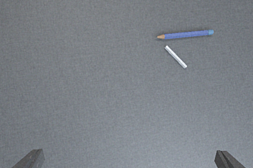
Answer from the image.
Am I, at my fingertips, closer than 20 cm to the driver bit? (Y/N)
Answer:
N
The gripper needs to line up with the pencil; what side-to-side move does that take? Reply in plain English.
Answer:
10 cm right, more or less.
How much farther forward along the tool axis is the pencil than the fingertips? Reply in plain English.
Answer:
About 29 cm along the axis.
